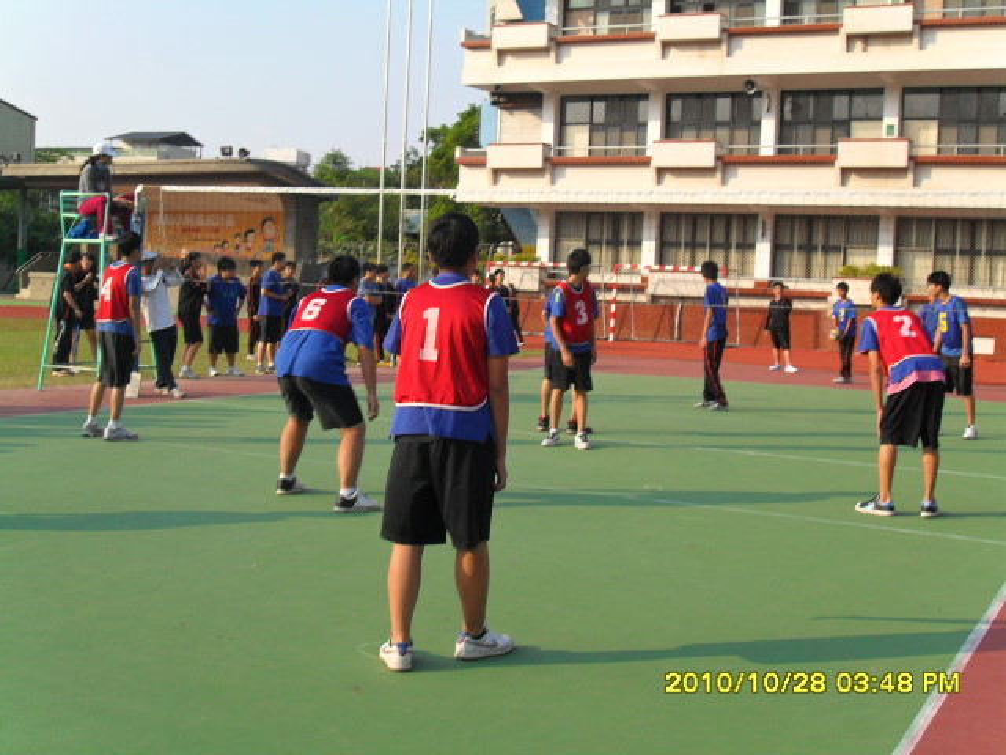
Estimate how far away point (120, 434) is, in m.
12.04
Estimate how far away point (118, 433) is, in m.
12.04
